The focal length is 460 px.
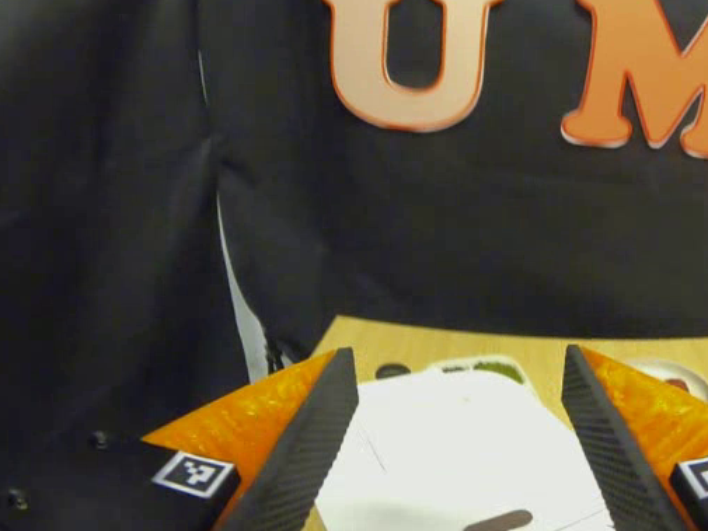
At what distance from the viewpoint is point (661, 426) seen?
0.09 meters

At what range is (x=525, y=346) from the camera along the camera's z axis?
2.436 feet

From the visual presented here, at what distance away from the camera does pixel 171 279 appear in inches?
36.02

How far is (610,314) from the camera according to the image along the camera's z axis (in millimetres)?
786

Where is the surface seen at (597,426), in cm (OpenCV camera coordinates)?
(6.6, 5.8, 11.1)

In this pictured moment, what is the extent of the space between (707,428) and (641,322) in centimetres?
84.4

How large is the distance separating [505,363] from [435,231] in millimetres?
308

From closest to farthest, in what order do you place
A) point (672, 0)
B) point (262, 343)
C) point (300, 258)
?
1. point (672, 0)
2. point (300, 258)
3. point (262, 343)

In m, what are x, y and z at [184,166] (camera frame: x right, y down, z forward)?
(-0.367, -0.217, 0.886)

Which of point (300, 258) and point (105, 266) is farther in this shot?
point (300, 258)

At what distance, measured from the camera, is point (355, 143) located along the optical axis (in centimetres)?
80.2

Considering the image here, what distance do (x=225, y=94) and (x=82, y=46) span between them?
0.36m

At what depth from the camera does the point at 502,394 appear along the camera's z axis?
0.45 meters

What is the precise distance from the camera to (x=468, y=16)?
1.945 ft

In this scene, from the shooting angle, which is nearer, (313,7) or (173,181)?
(313,7)

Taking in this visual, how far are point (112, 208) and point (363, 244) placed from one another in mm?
502

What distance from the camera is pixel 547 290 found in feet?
2.65

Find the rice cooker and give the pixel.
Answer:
(471, 496)
